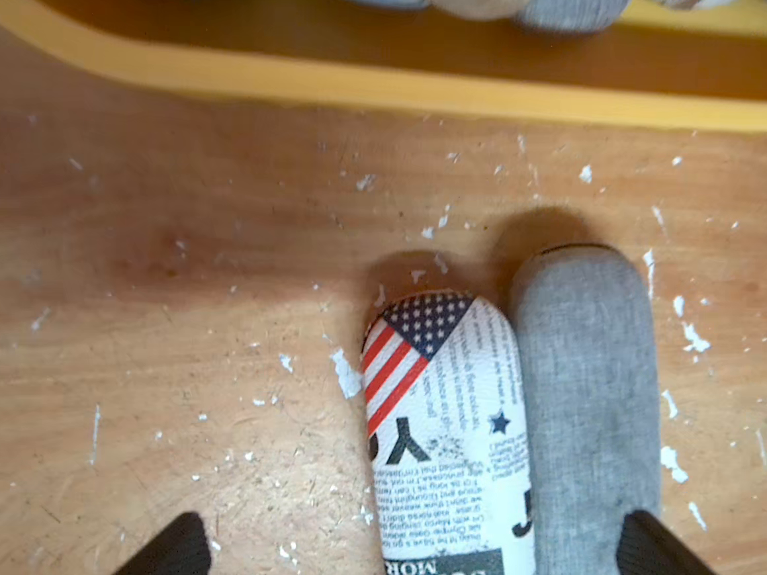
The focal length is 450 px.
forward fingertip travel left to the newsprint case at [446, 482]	2.0 inches
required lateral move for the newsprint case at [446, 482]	right
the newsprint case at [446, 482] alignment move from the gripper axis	right by 0.6 inches, then down by 1.8 inches
